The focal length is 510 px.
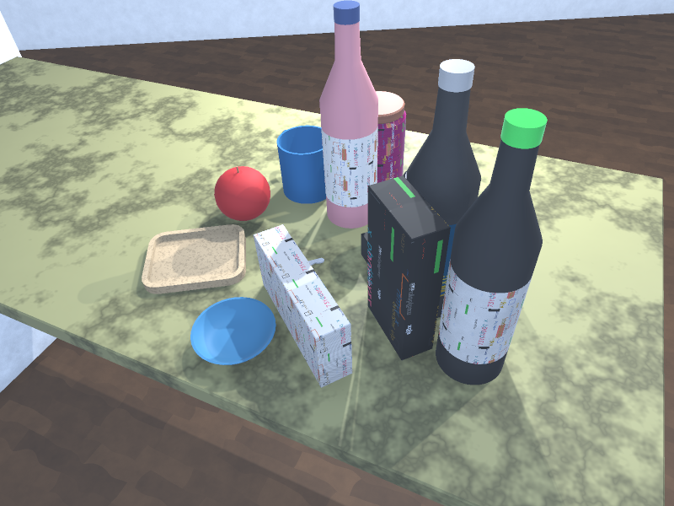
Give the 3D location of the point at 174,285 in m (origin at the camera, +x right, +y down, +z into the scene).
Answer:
(-0.213, 0.043, 0.664)

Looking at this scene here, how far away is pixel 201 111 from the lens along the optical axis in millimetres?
1036

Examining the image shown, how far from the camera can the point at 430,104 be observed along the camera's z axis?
8.801ft

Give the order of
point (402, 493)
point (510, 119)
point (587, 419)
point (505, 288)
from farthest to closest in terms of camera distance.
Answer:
point (402, 493), point (587, 419), point (505, 288), point (510, 119)

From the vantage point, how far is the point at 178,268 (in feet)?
2.297

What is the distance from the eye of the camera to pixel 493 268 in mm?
431

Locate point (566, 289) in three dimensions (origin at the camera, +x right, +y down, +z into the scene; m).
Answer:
(0.294, 0.047, 0.648)

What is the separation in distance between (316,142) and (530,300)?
1.327ft

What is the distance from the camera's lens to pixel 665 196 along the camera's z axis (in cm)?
204.9

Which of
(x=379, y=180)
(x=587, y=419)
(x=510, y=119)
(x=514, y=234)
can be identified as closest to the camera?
(x=510, y=119)

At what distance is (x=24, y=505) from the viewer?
126.4cm

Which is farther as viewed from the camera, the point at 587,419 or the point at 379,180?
the point at 379,180

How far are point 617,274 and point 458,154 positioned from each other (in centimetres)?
33.4

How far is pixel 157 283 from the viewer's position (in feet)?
2.187

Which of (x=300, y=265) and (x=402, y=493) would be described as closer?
(x=300, y=265)

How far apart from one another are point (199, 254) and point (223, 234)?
4.9 centimetres

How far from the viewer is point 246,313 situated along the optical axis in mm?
630

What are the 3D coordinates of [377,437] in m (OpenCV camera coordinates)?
(0.041, 0.187, 0.515)

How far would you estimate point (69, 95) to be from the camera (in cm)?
111.4

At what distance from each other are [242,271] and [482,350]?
1.084 ft

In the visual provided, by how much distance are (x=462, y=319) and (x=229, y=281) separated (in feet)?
1.055

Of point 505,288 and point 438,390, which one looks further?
point 438,390

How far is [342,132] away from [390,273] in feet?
0.705
